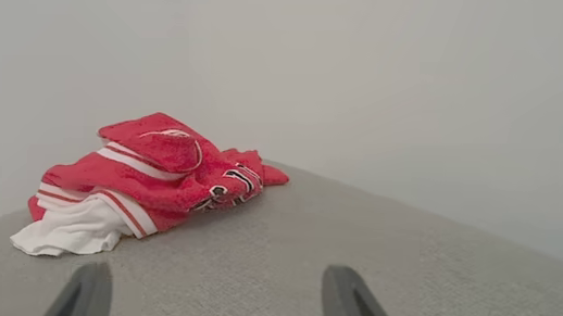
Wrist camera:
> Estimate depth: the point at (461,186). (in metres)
Approximately 0.649m.
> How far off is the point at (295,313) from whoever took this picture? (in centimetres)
About 34.0cm from the camera.
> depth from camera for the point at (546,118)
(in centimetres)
56.5cm.
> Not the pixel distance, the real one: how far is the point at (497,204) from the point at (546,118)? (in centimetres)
My estimate is 11.0cm.
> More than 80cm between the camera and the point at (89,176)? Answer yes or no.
No
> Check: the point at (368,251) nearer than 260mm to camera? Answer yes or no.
No
